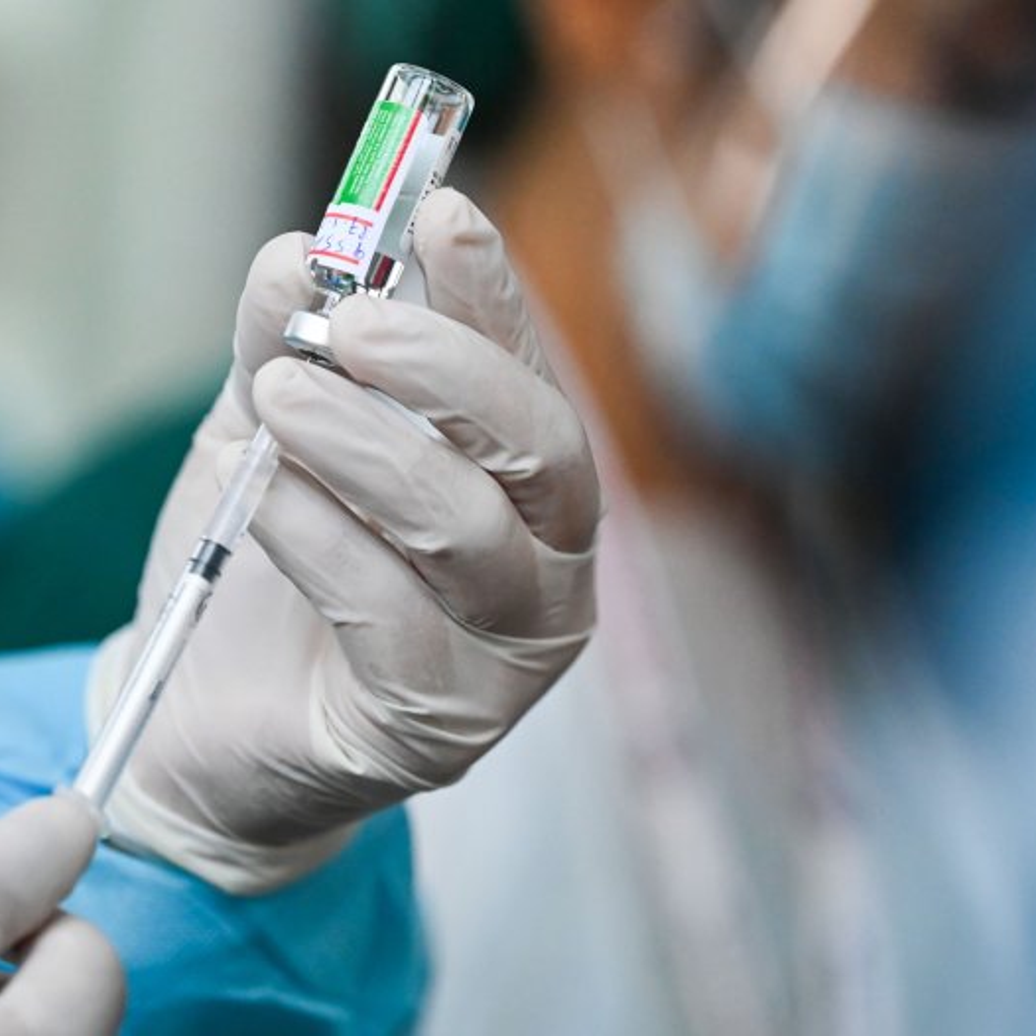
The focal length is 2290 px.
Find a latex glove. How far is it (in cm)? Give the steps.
Pixel: (361, 568)
Opposite edges: (225, 887), (503, 249)
Size in pixels = √((503 − 225)² + (887 − 249)²) = 696 px
Real size ≈ 14.8 cm
Depth = focal length × real size / size in pixels = 2290 × 14.8 / 696 = 48.7 cm
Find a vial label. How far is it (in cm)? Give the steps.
Pixel: (371, 190)
Opposite edges: (337, 268), (406, 105)
Size in pixels = √((406 − 337)² + (268 − 105)²) = 177 px
Real size ≈ 3.6 cm
Depth = focal length × real size / size in pixels = 2290 × 3.6 / 177 = 46.6 cm
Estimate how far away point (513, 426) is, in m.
0.471
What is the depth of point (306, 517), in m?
0.480
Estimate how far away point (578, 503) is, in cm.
49.0
